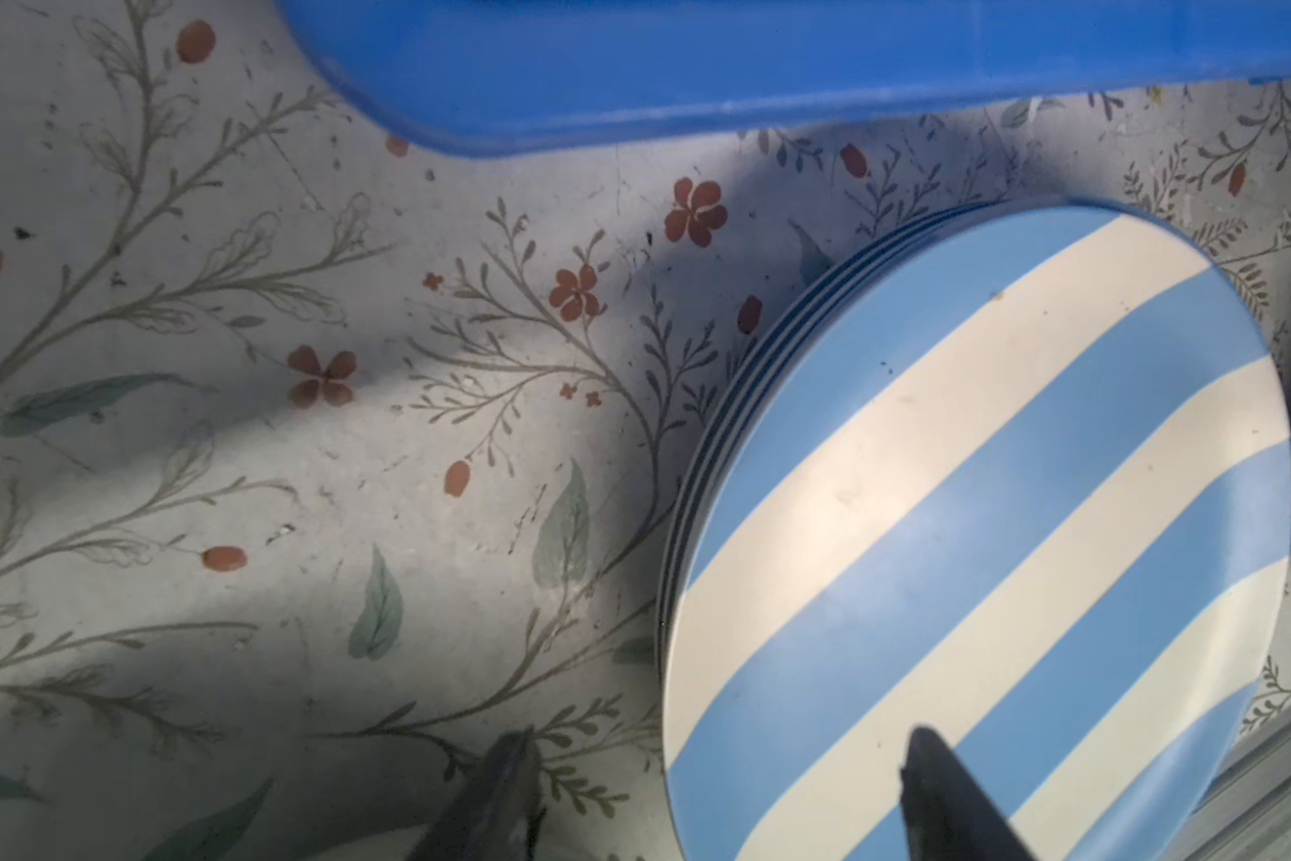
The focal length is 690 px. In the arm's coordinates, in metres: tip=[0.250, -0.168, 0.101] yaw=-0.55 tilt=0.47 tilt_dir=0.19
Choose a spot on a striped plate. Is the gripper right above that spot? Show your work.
Striped plate: at (984, 527)
Going straight down, the gripper lands at: (580, 534)
Error right in the image: about 0.098 m
Error up in the image: about 0.000 m
Image right, in the arm's axes = (cos(yaw), sin(yaw)) = (cos(-0.55), sin(-0.55)) = (0.853, -0.523)
Image up, in the arm's axes = (-sin(yaw), cos(yaw)) = (0.523, 0.853)
Move = error right * image right + error up * image up = 0.098 * (0.853, -0.523) + 0.000 * (0.523, 0.853) = (0.084, -0.051) m
Goal = tip + move = (0.250, -0.168) + (0.084, -0.051) = (0.334, -0.219) m
Length of the move = sqrt(0.084^2 + (-0.051)^2) = 0.098 m
Lined up (within 0.02 m)? 0.098 >= 0.02, so no
